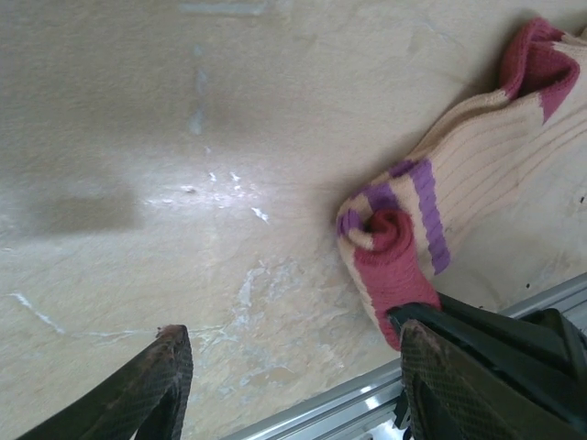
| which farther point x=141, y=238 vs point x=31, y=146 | Point x=141, y=238. |
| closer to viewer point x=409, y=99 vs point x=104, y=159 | Point x=104, y=159. |
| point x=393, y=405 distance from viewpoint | 30.3 cm. |
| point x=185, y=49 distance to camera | 10.0 cm. |
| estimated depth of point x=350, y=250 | 14.1 cm. |
